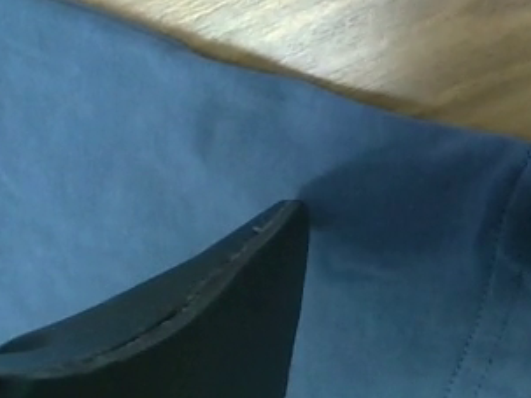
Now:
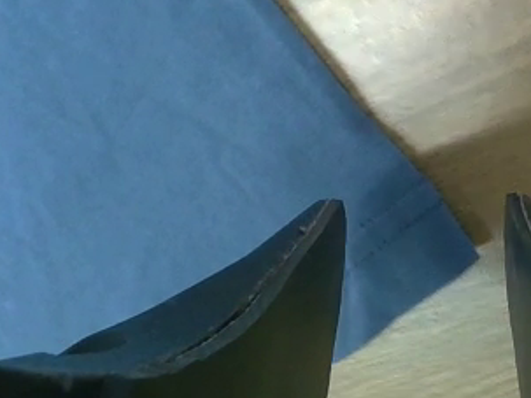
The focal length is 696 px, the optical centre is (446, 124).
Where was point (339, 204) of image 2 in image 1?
on the gripper
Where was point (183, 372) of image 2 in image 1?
on the gripper
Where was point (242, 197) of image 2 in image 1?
out of view
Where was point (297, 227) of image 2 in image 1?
on the gripper
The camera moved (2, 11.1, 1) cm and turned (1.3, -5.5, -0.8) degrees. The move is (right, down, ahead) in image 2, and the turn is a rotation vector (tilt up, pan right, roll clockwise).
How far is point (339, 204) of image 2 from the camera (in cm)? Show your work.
Match in image 1: it moves with the camera, so can't triangulate
Depth by eye ≈ 14.0 cm
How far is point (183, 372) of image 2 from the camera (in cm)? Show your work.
Match in image 1: it moves with the camera, so can't triangulate
Depth by eye ≈ 5.9 cm
